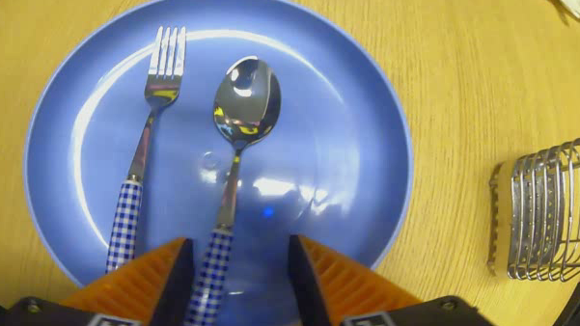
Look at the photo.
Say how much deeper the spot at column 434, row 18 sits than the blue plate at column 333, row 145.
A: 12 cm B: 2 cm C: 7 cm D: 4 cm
D: 4 cm
